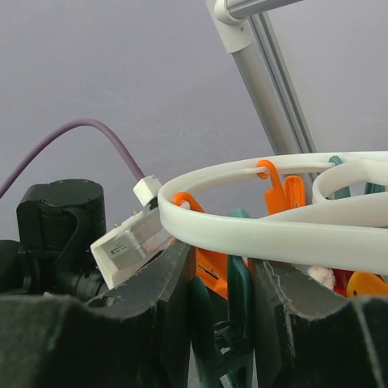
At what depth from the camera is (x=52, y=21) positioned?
614mm

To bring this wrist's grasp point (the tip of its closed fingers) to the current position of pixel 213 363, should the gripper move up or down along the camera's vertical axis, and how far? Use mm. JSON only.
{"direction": "down", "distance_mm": 37}

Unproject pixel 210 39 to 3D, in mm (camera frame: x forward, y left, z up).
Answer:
(709, -35, 313)

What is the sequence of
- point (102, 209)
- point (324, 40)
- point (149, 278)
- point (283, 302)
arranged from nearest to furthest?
point (283, 302)
point (149, 278)
point (102, 209)
point (324, 40)

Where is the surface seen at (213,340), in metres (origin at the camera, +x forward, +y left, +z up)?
(0.109, -0.006, -0.046)

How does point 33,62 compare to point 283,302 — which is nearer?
point 283,302

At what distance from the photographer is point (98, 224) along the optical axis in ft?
1.052

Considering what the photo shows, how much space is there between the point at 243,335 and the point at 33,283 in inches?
10.69

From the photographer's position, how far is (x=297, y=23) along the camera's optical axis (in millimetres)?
655

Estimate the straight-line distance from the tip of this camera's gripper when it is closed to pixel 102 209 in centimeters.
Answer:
19.8

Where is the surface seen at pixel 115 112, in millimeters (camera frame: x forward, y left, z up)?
(691, 150, 157)

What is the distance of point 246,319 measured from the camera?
0.113 m

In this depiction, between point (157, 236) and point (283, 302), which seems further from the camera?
point (157, 236)

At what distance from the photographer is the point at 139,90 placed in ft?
2.270

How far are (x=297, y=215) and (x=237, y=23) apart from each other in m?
0.207

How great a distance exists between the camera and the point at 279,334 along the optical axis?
6.3cm

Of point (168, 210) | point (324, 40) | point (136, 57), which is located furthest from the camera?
point (136, 57)

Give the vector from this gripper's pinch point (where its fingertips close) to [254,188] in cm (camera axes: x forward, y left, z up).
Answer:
(69.2, -13.6, 3.0)

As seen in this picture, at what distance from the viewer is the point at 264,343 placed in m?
0.089

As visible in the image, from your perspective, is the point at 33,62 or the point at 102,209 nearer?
the point at 102,209

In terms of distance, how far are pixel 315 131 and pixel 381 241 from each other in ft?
2.550

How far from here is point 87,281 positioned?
32.2cm

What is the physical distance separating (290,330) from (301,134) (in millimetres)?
835

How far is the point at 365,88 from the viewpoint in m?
0.591

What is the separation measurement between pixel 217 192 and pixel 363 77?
396 millimetres

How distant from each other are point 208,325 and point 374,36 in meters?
0.576

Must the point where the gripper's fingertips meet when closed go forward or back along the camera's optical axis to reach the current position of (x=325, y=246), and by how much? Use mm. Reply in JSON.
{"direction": "back", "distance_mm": 50}
